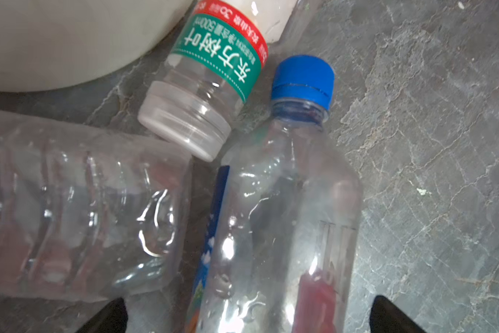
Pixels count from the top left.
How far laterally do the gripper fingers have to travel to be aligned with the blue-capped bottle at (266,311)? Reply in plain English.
Measured left/right from the fingertips, the blue-capped bottle sits 0.008 metres to the right.
